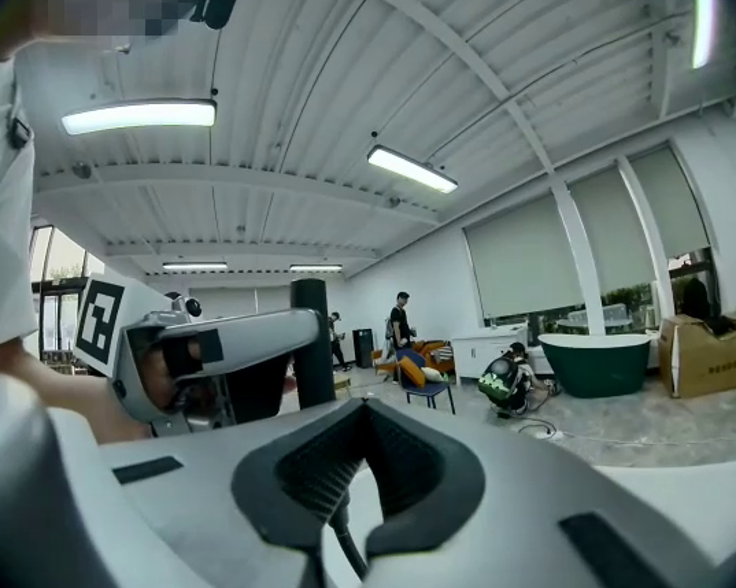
- Tell me which of the point at x=529, y=420 and the point at x=358, y=389 sits nearer to the lens. Format: JSON
- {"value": "point at x=529, y=420"}
- Depth estimate for the point at x=492, y=263, please. Report lengths in feet. Format: JSON
- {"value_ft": 9.4}
- Give me the depth of the point at x=326, y=225. Report lengths in feet. Format: JSON
- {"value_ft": 10.5}
- Tell me how much more distant the point at x=426, y=296 is than the point at x=535, y=333. Report lengths in feet. Format: JSON
- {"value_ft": 4.7}
- How far back from the lens is the point at x=529, y=413? Report lengths in feet. Format: JSON
- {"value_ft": 5.0}
